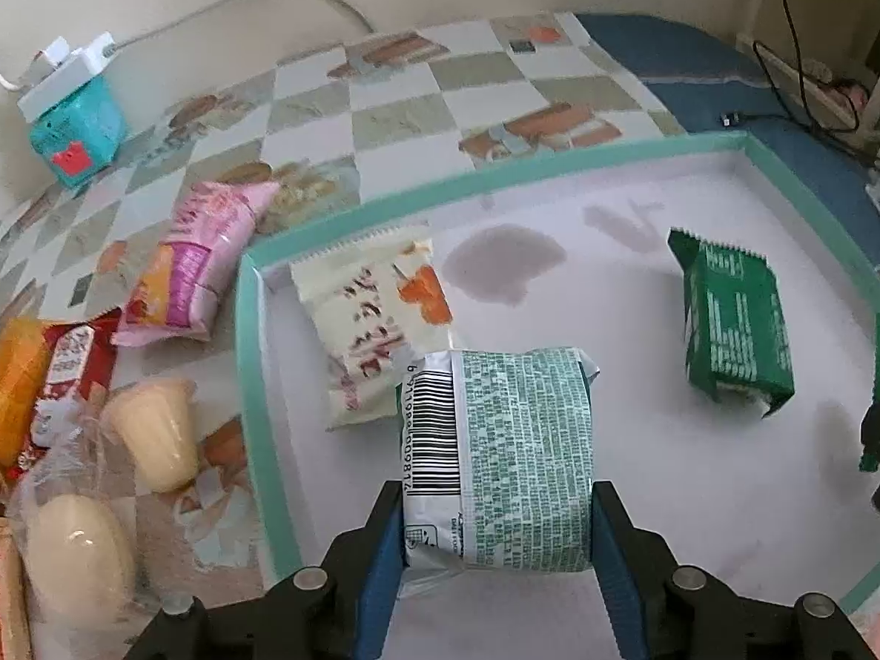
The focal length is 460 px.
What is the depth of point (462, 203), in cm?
20.9
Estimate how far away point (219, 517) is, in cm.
15.6
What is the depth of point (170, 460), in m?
0.144
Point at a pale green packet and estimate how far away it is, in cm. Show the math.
Location: (497, 447)
Endpoints: (498, 352), (499, 568)
Span in the image = sqrt((499 - 498)^2 + (568 - 352)^2) = 216 px
True span: about 5.7 cm
Depth = focal length * true span / span in the image = 460 * 5.7 / 216 = 12.1 cm
